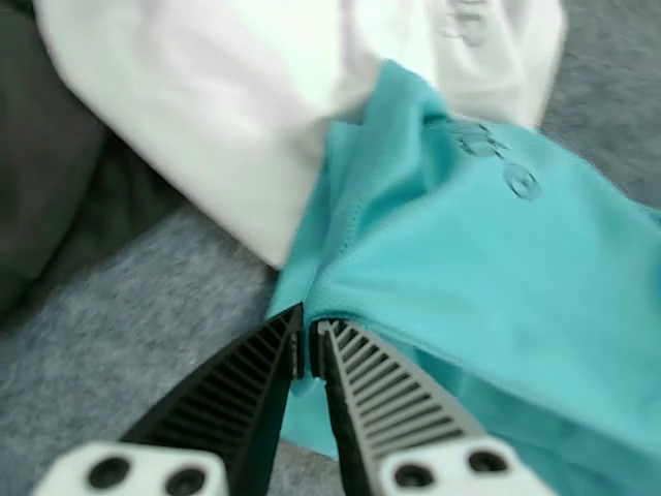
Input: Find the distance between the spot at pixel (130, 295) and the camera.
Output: 0.194 metres.
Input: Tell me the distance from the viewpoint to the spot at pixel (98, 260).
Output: 0.194 metres.
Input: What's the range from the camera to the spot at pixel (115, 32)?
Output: 0.180 metres.
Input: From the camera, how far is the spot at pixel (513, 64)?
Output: 0.203 metres.
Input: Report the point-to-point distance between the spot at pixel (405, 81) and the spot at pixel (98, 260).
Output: 0.143 metres.
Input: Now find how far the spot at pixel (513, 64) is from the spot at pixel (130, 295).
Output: 0.189 metres.
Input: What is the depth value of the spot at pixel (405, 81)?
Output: 0.180 metres.
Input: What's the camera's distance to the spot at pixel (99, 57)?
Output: 0.181 metres.
